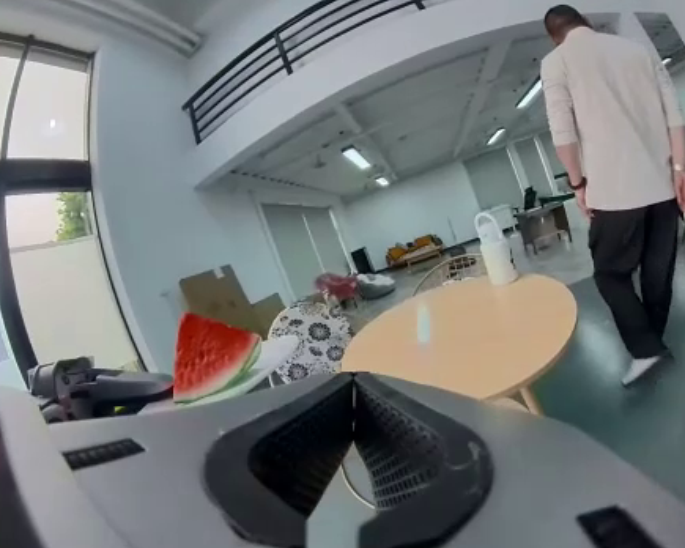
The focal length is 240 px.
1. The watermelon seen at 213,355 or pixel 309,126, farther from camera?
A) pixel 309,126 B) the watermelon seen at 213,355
A
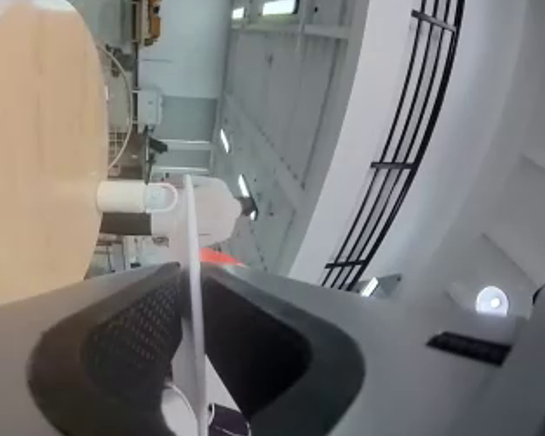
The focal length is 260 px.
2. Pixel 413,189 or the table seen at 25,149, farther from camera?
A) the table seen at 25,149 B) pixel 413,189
B
